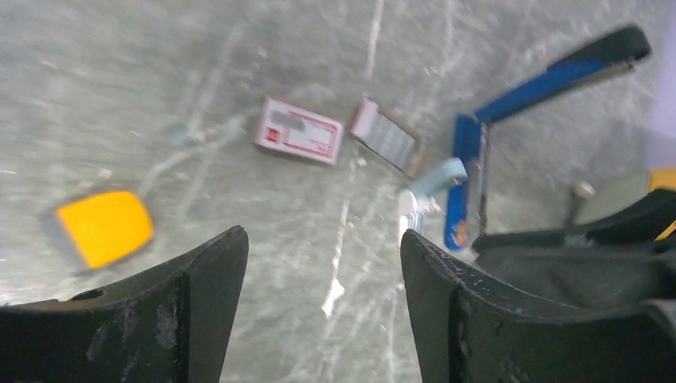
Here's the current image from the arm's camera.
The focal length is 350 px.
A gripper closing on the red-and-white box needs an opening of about 0.037 m.
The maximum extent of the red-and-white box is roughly 0.069 m.
